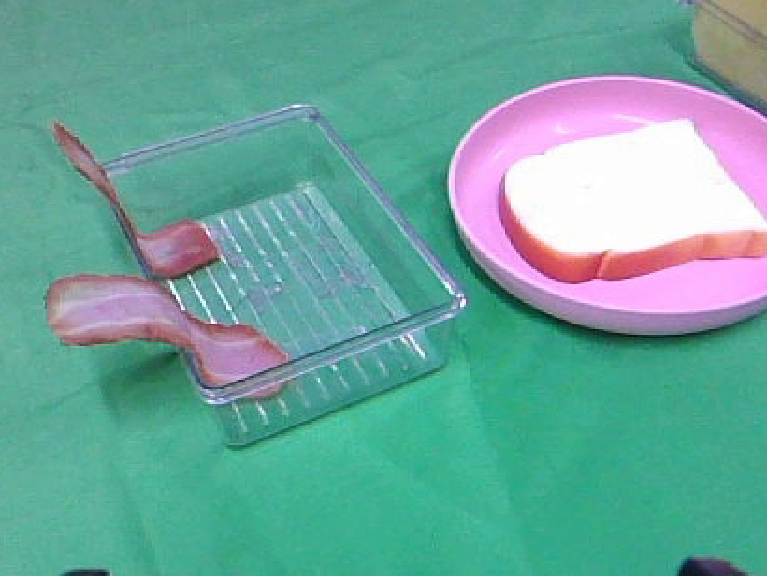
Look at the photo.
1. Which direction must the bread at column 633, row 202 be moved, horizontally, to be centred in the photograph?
left
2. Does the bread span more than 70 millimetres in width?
yep
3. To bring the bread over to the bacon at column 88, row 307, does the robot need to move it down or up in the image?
down
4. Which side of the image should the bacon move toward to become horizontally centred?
right
